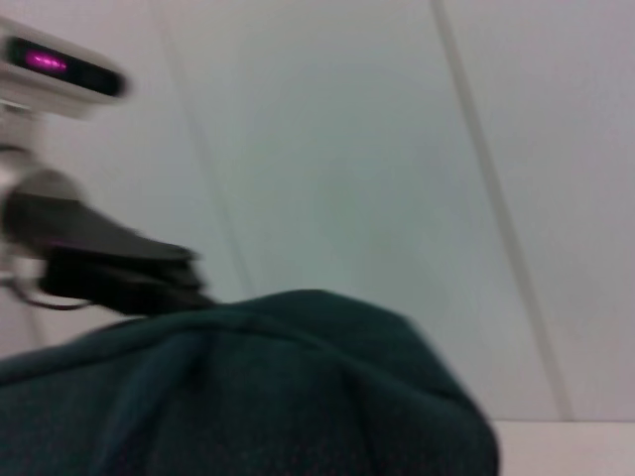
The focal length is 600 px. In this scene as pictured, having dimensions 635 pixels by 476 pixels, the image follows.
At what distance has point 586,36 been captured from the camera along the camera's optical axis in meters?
0.435

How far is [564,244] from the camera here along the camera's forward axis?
480 millimetres

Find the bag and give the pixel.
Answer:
[248,397]

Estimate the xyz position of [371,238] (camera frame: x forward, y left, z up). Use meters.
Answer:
(0.600, -0.047, 0.002)

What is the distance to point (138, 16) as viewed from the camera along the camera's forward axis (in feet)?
2.541

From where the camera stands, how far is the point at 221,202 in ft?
2.455

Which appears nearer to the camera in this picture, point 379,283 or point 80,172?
point 379,283

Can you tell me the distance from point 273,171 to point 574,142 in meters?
0.327

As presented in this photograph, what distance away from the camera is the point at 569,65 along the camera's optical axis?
448 mm

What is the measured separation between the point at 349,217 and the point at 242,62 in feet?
0.702

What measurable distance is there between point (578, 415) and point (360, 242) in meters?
0.250

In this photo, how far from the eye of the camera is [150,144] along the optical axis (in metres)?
0.828

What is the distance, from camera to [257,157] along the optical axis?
0.684m

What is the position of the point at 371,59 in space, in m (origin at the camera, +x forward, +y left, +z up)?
(0.551, -0.043, 0.166)

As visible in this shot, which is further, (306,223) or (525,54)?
(306,223)

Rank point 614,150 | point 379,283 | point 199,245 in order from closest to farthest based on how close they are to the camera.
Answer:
point 614,150 → point 379,283 → point 199,245

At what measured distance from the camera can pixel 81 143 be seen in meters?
0.959

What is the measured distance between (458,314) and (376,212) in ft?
0.410

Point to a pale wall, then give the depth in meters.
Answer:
[397, 150], 0.556 meters
